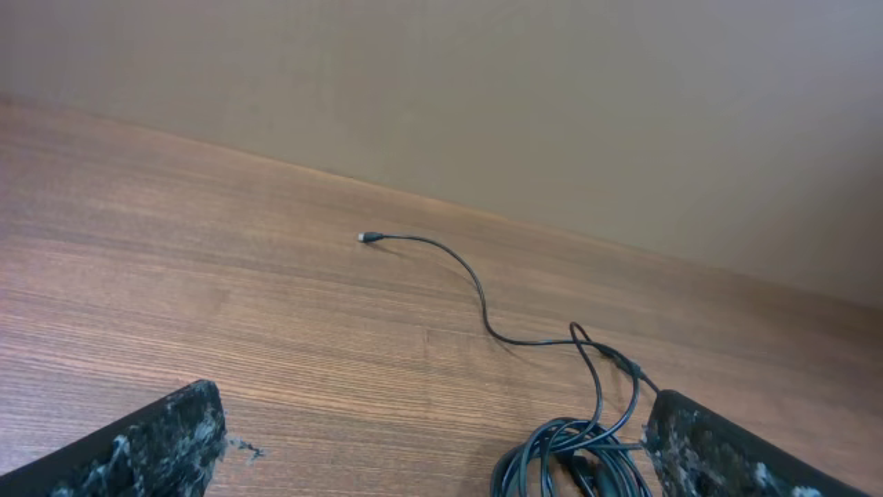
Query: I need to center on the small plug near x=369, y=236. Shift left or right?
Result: Left
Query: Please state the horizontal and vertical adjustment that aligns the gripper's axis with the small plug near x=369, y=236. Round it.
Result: 8 cm to the left and 13 cm down
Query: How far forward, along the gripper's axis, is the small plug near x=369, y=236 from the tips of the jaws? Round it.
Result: About 37 cm
